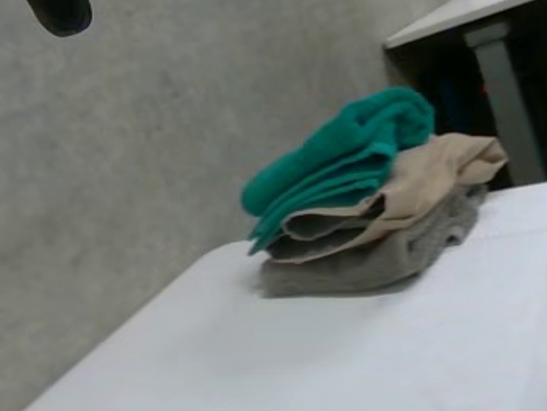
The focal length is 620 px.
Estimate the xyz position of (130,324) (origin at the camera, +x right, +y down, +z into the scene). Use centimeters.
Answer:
(-18.5, 15.4, 81.6)

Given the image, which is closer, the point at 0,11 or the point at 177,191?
the point at 0,11

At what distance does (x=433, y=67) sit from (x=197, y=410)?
165.1cm

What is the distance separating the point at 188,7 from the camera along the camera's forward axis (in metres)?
1.049

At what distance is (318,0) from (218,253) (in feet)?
2.574

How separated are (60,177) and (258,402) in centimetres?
42.4

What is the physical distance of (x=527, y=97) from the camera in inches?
64.00

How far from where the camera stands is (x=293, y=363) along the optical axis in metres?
0.552

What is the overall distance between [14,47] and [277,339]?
485 millimetres

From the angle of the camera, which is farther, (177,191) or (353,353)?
(177,191)

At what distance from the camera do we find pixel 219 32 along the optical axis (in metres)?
1.109

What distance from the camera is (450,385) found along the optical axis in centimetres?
43.7

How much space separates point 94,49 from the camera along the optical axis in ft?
2.842

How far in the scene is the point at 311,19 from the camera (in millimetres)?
1405

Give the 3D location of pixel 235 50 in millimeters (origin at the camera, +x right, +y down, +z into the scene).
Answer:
(-71, -290, 1141)

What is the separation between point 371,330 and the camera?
0.550 metres

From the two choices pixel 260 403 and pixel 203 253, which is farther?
pixel 203 253

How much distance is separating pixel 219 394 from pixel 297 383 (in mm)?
79

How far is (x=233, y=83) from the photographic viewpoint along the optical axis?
3.675 ft

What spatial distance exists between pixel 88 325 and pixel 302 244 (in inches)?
12.30

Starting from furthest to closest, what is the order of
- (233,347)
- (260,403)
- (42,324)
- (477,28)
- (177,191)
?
(477,28) > (177,191) > (42,324) > (233,347) > (260,403)

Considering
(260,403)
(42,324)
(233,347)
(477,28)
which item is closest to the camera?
(260,403)

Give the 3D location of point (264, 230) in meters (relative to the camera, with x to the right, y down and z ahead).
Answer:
(-0.009, 0.027, 0.676)
